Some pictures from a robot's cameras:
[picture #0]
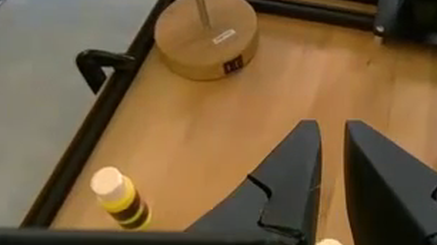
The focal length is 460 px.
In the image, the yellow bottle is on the left.
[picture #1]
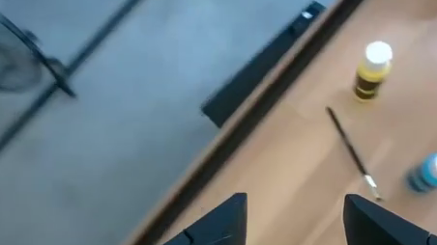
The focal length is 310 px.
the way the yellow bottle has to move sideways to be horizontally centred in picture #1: left.
